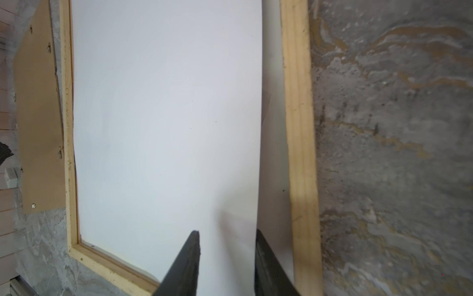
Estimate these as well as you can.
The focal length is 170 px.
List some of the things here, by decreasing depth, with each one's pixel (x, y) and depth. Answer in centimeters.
1. brown fiberboard panel: [40, 131], 36.5 cm
2. white paper sheet: [167, 110], 13.8 cm
3. wooden frame: [300, 129], 9.3 cm

